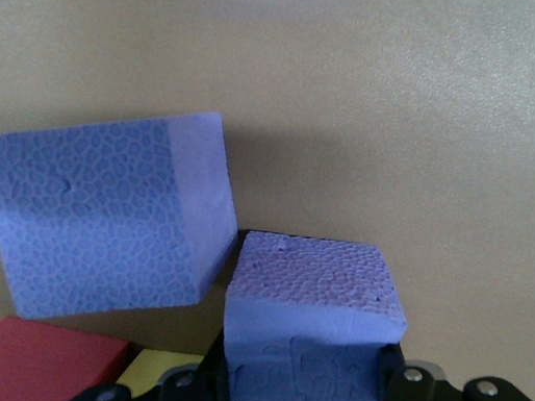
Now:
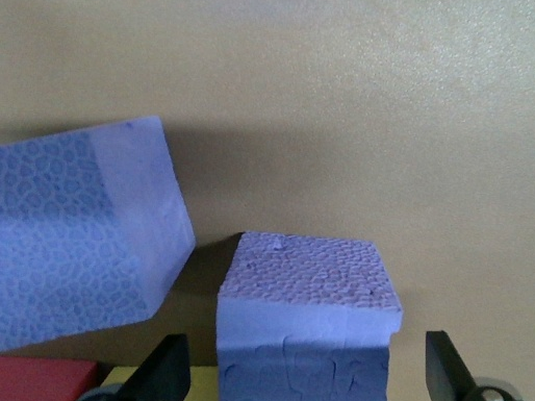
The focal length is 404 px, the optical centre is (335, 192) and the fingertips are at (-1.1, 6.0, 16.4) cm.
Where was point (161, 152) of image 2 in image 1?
[219, 147]
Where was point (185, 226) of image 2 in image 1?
[231, 220]
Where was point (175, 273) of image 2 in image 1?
[220, 263]
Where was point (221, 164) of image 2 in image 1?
[271, 165]
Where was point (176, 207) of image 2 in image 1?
[225, 201]
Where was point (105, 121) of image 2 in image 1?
[169, 113]
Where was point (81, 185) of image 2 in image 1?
[153, 168]
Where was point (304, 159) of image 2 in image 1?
[352, 169]
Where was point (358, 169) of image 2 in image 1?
[404, 185]
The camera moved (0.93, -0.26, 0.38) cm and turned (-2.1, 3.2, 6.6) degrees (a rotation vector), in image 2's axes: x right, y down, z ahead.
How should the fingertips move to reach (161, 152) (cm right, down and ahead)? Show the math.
In image 1: (219, 147)
Lens distortion: small
With the camera's turn undone = (219, 147) rotated by (2.1, -3.2, -6.6) degrees = (188, 146)
Disparity in x = 188 − 161 = 27 px
Pixels from centre = 188 − 335 = -147 px
Depth = (focal length × move right − pixels from centre × move ahead) / disparity = (404 × 0.93 − (-147) × 0.38) / 27 = (375.72 − (-55.86)) / 27 = 431.58 / 27 = 16.0 cm
Right of the camera = (x − centre x) × depth / focal length = (161 − 335) × 16.0 / 404 = -6.9 cm
Down from the camera = (y − centre y) × depth / focal length = (152 − 192) × 16.0 / 404 = -1.6 cm
From the fingertips = (right, down, depth) − fingertips = (-6.9, -1.6, 16.0) − (-1.1, 6.0, 16.4) = (-5.8, -7.6, -0.4) cm
Between the fingers? no
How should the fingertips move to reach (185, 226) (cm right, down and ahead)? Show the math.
In image 1: (231, 220)
Lens distortion: small
With the camera's turn undone = (231, 220) rotated by (2.1, -3.2, -6.6) degrees = (210, 219)
Disparity in x = 210 − 185 = 25 px
Pixels from centre = 210 − 335 = -125 px
Depth = (focal length × move right − pixels from centre × move ahead) / disparity = (404 × 0.93 − (-125) × 0.38) / 25 = (375.72 − (-47.5)) / 25 = 423.22 / 25 = 16.9 cm
Right of the camera = (x − centre x) × depth / focal length = (185 − 335) × 16.9 / 404 = -6.3 cm
Down from the camera = (y − centre y) × depth / focal length = (226 − 192) × 16.9 / 404 = 1.4 cm
From the fingertips = (right, down, depth) − fingertips = (-6.3, 1.4, 16.9) − (-1.1, 6.0, 16.4) = (-5.2, -4.6, 0.5) cm
Between the fingers? no
